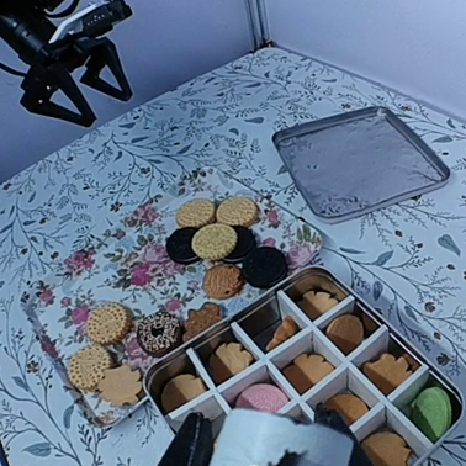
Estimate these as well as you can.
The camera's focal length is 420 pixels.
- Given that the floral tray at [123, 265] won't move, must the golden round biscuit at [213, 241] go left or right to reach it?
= left
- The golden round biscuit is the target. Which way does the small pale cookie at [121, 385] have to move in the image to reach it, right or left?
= right
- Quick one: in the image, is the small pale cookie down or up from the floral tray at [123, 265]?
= down
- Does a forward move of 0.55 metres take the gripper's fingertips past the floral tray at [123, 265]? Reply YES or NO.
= YES
